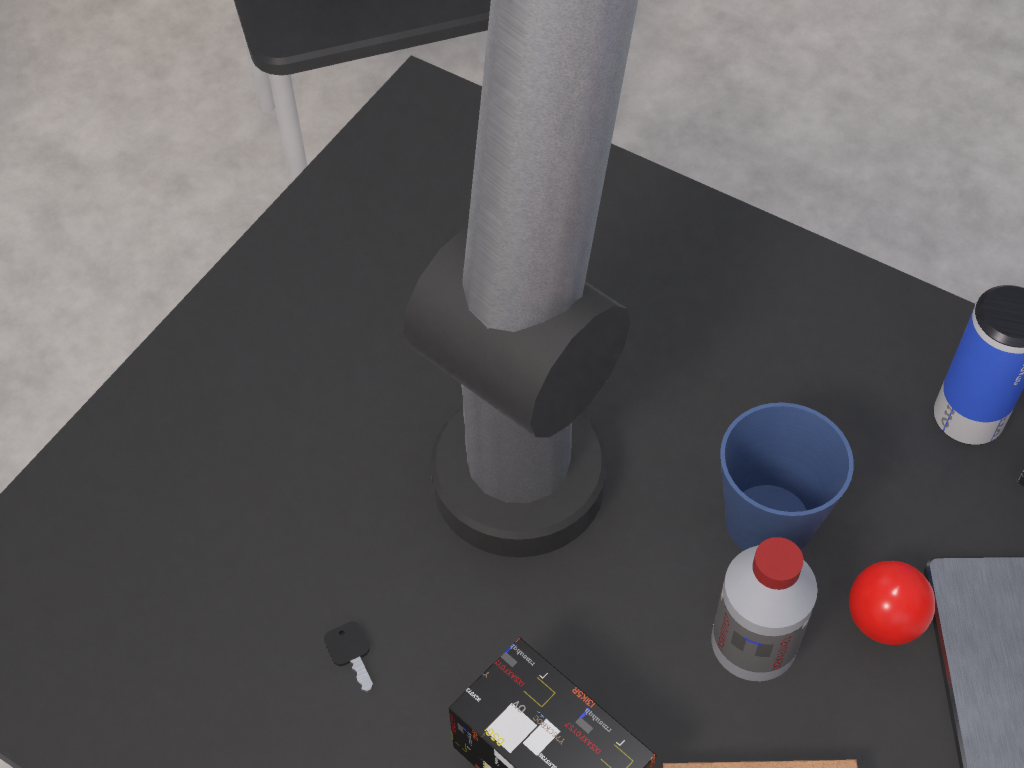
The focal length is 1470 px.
If I'm looking through this camera, how far away is the cup at (x=782, y=473)?
107cm

please estimate depth for the ball at (x=892, y=602)
97cm

If I'm looking through this camera, how far away is the bottle at (x=763, y=610)?
92cm

Looking at this photo, what's the depth of the can at (x=985, y=369)?
102cm

Please give distance of the cup at (x=782, y=473) from the bottle at (x=763, y=610).
17cm

Find the distance between the can at (x=985, y=369) and the surface at (x=210, y=49).
182cm

For the surface at (x=849, y=317) and the surface at (x=210, y=49), whose distance to the camera is larger?
the surface at (x=210, y=49)

